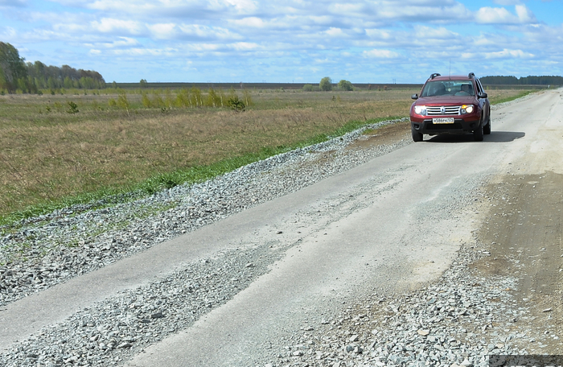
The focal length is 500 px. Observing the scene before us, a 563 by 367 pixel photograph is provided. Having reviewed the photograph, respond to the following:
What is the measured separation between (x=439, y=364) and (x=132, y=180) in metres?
12.1

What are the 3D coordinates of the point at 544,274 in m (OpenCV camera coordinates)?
(2.79, 0.96, 5.37)

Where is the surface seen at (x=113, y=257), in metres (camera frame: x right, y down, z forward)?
(-2.18, 0.97, 6.51)

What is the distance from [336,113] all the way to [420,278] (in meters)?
33.1

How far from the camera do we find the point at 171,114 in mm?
46312

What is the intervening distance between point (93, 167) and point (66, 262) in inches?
435

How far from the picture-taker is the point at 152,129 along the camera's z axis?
30.0m

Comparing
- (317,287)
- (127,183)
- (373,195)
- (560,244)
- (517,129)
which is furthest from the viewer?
(517,129)

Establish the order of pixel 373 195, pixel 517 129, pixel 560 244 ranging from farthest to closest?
pixel 517 129
pixel 373 195
pixel 560 244

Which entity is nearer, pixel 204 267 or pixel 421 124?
pixel 204 267

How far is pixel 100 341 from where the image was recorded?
4245mm

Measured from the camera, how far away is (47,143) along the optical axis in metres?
23.0

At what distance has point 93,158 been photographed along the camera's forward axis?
60.7 ft

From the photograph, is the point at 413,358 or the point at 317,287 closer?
the point at 413,358

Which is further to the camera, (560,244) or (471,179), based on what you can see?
(471,179)

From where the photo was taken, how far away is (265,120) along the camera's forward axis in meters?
34.1

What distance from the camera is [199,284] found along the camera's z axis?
5.46 meters

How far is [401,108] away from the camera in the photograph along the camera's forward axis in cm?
4492

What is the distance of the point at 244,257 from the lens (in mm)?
6333

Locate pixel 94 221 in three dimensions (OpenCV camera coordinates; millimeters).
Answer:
(-3185, 651, 8546)

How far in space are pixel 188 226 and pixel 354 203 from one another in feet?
9.64

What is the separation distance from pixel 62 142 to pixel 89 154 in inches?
188

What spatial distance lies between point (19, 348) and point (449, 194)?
7.31m
